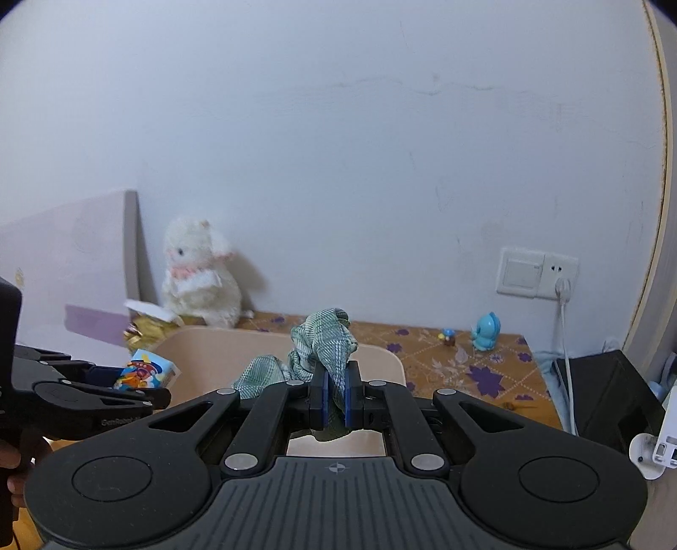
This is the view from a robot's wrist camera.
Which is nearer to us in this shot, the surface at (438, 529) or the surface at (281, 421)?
the surface at (438, 529)

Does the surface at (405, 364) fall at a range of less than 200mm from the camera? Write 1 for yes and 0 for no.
0

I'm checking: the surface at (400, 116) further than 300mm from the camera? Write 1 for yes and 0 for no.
1

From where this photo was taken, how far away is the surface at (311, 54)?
about 447mm

